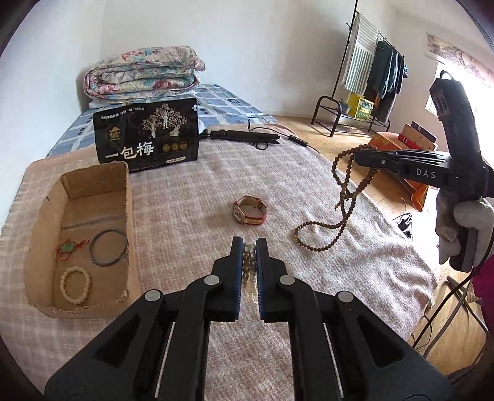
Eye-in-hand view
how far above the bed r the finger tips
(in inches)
5.3
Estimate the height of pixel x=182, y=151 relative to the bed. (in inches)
1.2
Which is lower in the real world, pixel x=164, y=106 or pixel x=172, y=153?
pixel x=172, y=153
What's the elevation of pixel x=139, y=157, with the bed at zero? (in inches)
1.4
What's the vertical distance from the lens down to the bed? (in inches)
9.7
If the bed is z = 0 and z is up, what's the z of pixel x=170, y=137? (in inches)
2.5
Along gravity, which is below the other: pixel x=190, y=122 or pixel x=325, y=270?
pixel x=325, y=270
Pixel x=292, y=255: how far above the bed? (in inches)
0.0
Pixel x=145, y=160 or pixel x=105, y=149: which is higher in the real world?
pixel x=105, y=149
